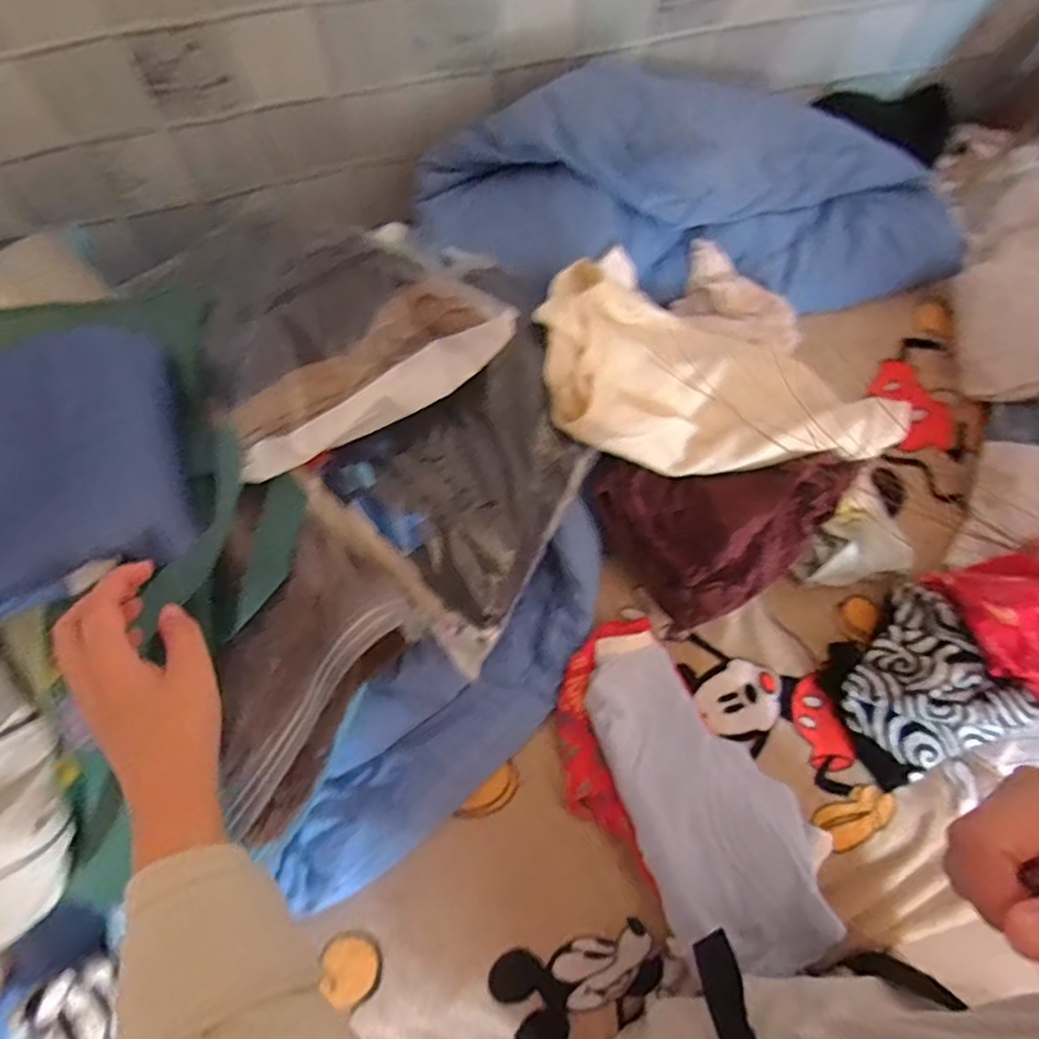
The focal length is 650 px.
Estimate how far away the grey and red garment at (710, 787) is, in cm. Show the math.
Edges: (573, 658), (816, 966)
True span ≈ 37.8 cm
Span in the image = √((816 - 573)² + (966 - 658)²) = 392 px
Distance from the camera = focal length × true span / span in the image = 650 × 37.8 / 392 = 62.7 cm
